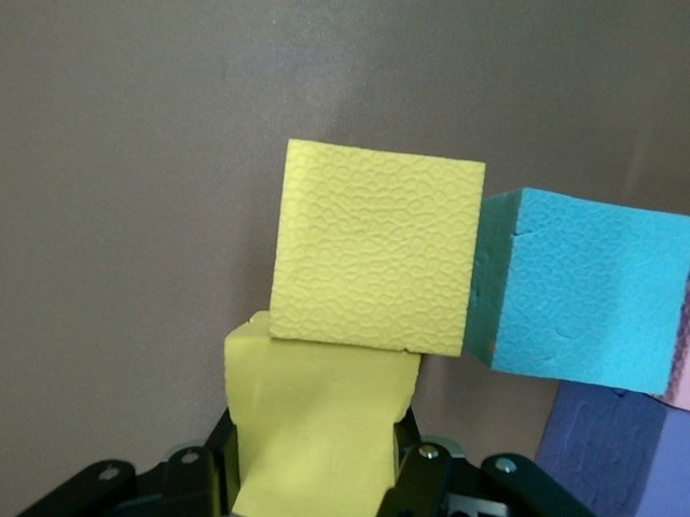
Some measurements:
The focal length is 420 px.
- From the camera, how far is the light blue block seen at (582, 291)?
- 4.9 in
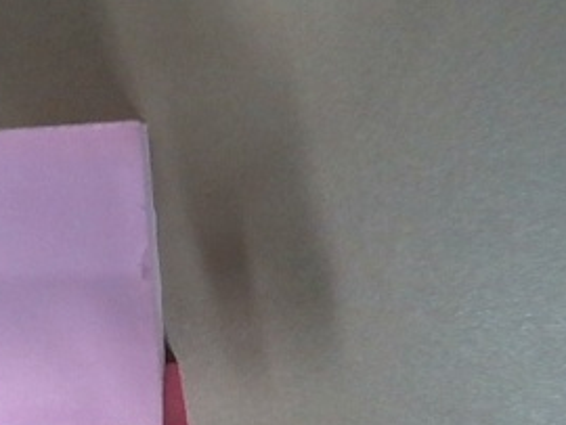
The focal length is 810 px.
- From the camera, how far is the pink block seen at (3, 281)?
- 6.0 in
